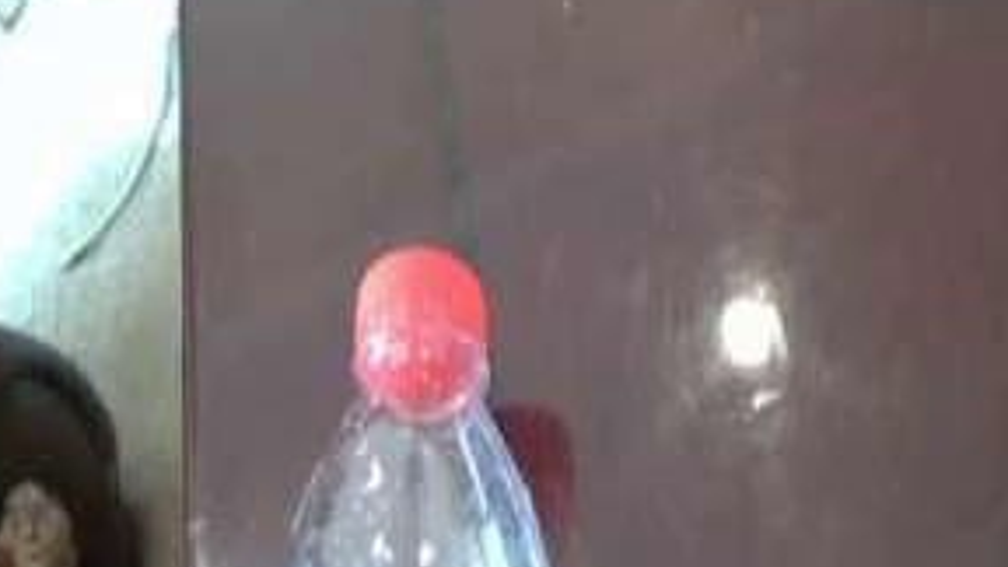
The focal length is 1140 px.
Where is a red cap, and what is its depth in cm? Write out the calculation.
Pixel: (421, 313)
Edge pixels: (355, 334), (484, 334)
Size in the image = 484 - 355 = 129 px
True size: about 3.0 cm
Distance from the camera = focal length * true size / size in the image = 1140 * 3.0 / 129 = 26.5 cm
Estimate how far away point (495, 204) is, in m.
0.321
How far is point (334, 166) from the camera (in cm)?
35.3
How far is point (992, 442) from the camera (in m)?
0.243
